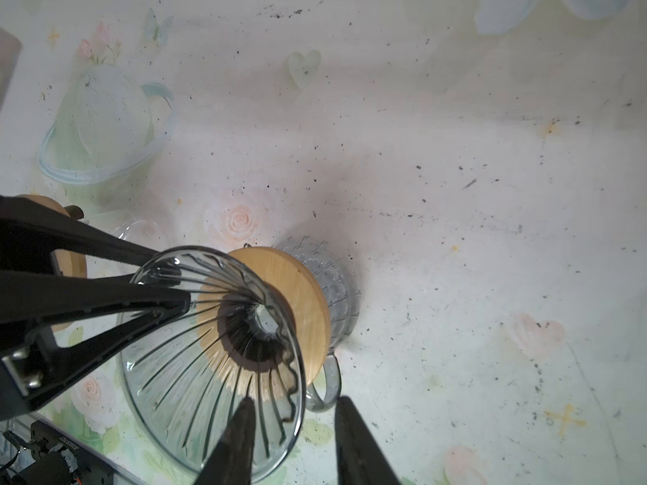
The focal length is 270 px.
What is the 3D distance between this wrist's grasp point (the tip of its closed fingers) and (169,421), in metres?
0.095

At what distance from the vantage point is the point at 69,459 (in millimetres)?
386

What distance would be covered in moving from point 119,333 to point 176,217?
22.4 cm

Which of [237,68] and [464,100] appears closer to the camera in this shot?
[464,100]

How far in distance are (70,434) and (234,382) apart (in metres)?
0.494

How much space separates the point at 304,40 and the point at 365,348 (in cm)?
28.6

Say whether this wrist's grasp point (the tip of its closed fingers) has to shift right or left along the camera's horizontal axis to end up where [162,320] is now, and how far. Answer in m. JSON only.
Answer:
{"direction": "left", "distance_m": 0.077}

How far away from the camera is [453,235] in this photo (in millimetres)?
246

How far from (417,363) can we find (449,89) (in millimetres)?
224

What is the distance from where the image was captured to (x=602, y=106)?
220 mm

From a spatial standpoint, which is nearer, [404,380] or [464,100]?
[464,100]

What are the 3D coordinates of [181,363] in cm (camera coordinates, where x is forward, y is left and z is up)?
(15.4, 8.7, -6.9)

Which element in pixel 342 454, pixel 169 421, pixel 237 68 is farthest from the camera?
pixel 237 68

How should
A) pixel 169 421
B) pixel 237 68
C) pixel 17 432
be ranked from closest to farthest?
pixel 169 421
pixel 237 68
pixel 17 432

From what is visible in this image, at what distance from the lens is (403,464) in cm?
26.6

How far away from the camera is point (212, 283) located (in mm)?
153

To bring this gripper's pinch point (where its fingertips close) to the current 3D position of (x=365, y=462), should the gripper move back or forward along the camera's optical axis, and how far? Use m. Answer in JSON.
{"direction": "back", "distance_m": 0.027}

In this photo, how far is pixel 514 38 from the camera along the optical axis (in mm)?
230

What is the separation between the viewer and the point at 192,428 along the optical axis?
0.463ft

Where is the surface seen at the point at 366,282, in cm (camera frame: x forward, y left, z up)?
(26.6, -4.0, -3.7)

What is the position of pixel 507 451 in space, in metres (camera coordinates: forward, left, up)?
(0.244, -0.157, -0.169)

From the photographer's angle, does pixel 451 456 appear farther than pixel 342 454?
Yes

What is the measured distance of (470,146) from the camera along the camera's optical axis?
0.240m

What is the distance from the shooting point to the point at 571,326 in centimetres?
23.0

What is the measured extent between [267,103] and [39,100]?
38.7 centimetres

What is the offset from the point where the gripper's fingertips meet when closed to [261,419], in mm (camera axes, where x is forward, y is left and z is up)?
(51, 23, -36)

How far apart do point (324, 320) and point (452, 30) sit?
0.786 feet
